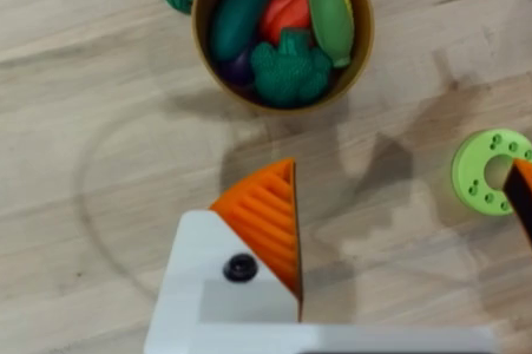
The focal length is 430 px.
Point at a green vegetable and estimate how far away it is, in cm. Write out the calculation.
Location: (290, 67)
Endpoints: (258, 93), (319, 48)
Size in pixels = √((319 − 258)² + (93 − 48)²) = 76 px
Real size ≈ 6.1 cm
Depth = focal length × real size ÷ size in pixels = 430 × 6.1 ÷ 76 = 34.5 cm
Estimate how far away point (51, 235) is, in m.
0.409
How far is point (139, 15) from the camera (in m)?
0.403
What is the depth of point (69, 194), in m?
0.408
